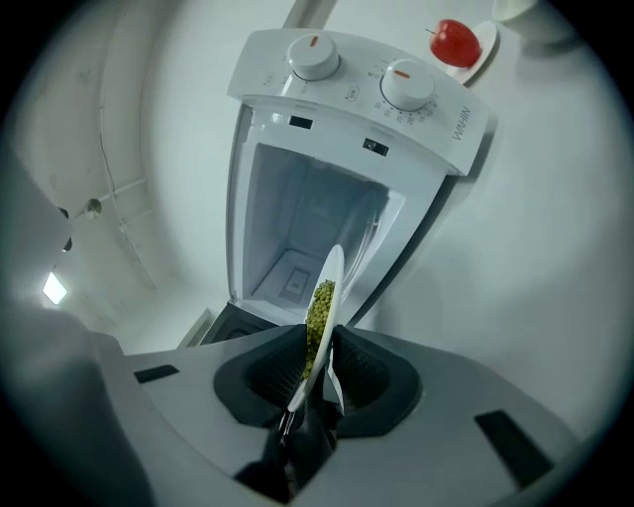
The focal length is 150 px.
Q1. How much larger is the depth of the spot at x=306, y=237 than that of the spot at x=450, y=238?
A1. Roughly 360 millimetres farther from the camera.

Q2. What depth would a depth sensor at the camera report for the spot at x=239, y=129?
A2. 133 millimetres or so.

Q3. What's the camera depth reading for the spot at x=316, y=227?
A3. The spot at x=316, y=227 sits about 459 millimetres away.

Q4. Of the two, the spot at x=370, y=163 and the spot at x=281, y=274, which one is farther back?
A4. My answer is the spot at x=281, y=274.

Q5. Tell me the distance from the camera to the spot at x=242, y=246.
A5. About 213 millimetres from the camera.

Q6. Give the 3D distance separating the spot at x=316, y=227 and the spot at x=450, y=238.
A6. 370 millimetres or so.

